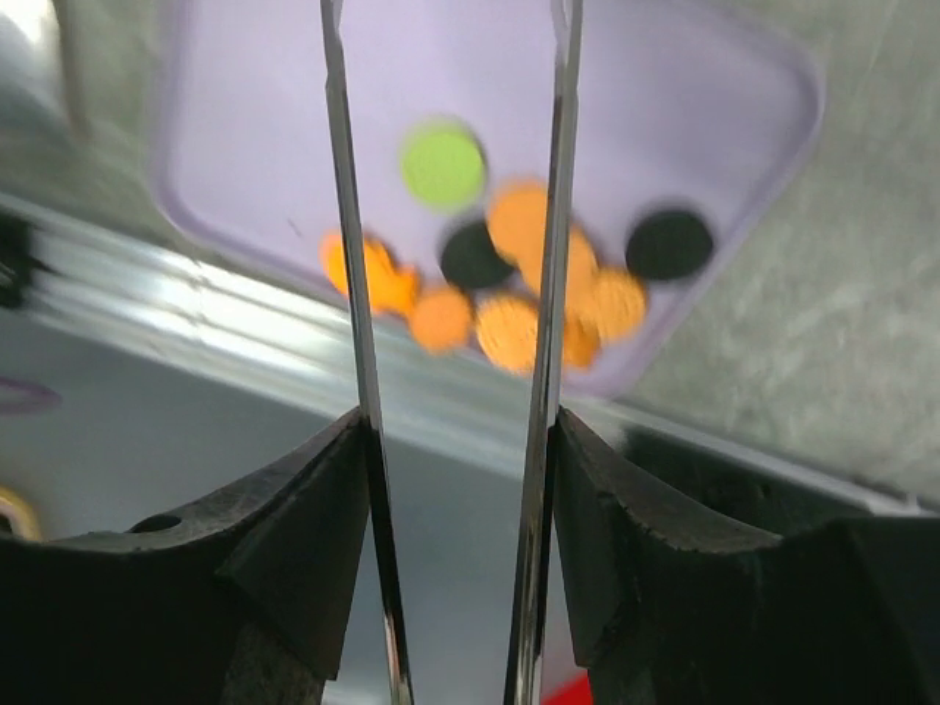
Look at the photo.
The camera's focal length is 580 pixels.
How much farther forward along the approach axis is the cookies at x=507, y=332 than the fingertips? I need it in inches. 5.7 inches
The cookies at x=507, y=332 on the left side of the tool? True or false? false
